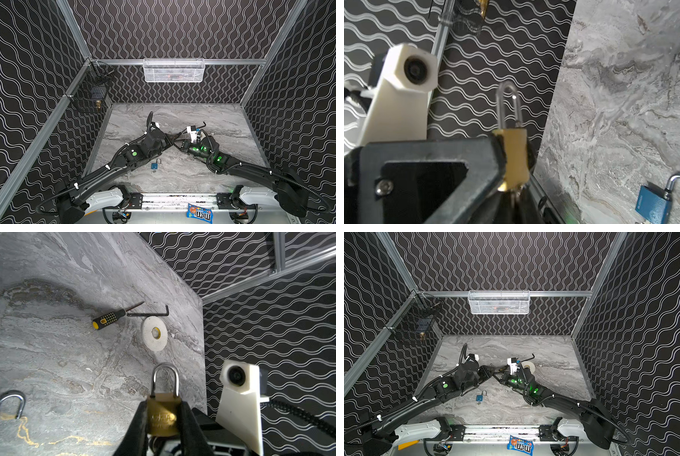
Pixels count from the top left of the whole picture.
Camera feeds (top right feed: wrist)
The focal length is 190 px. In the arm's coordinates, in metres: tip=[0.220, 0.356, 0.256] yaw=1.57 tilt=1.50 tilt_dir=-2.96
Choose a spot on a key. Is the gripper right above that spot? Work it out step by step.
Key: pixel (514, 196)
Where the gripper would land: (514, 200)
Offset right in the picture ~ 0.011 m
Offset up in the picture ~ -0.004 m
Picture right, in the arm's axes = (cos(yaw), sin(yaw)) = (cos(1.57), sin(1.57)) = (0.001, 1.000)
Picture up, in the arm's axes = (-sin(yaw), cos(yaw)) = (-1.000, 0.001)
Move = offset right * picture right + offset up * picture up = 0.011 * (0.001, 1.000) + (-0.004) * (-1.000, 0.001) = (0.004, 0.011) m
Target = tip + move = (0.220, 0.356) + (0.004, 0.011) = (0.224, 0.367) m
Length of the move = sqrt(0.004**2 + 0.011**2) = 0.012 m
Lined up (within 0.02 m)? 0.012 < 0.02, so yes
